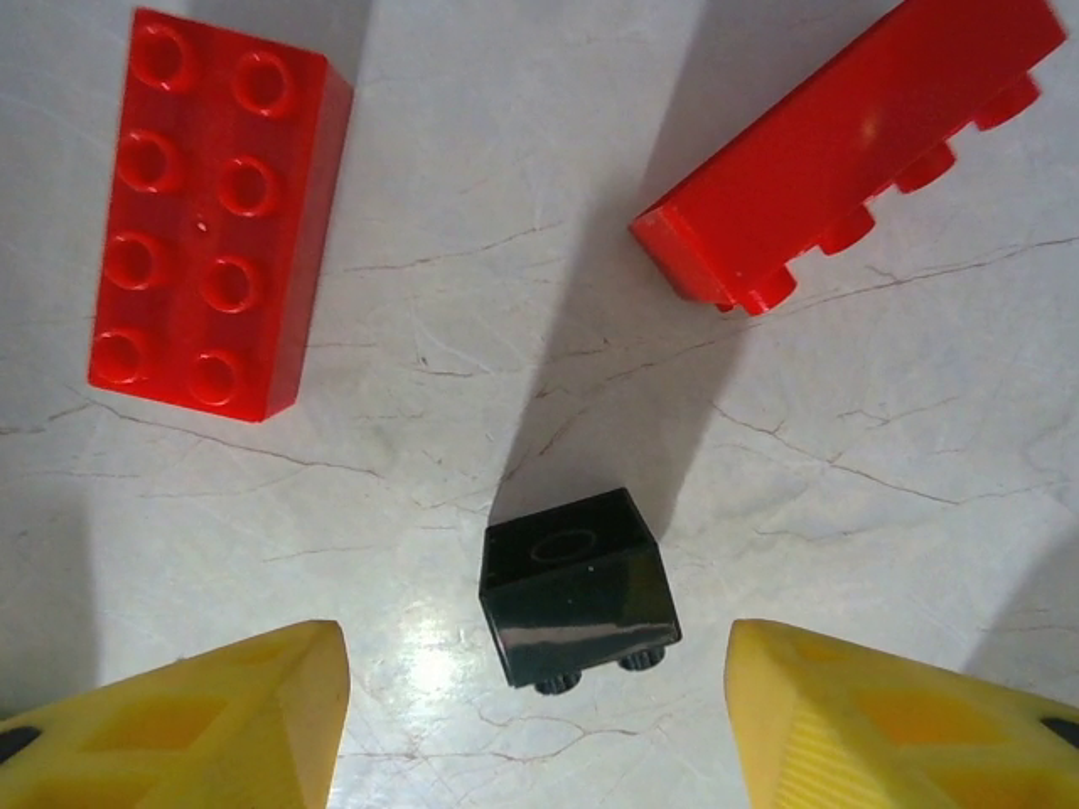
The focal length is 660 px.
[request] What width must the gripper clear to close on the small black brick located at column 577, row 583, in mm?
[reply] Looks like 31 mm.
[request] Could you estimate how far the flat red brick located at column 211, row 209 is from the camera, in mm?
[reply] The flat red brick located at column 211, row 209 sits about 108 mm away.
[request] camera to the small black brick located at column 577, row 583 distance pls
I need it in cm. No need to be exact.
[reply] About 11 cm from the camera.
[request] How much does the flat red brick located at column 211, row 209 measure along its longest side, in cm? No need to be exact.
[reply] It's about 6 cm long.
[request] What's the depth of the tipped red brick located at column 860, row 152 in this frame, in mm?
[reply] It's roughly 99 mm from the lens.
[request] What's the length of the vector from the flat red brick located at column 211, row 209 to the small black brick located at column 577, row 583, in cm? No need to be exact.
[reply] They're about 9 cm apart.
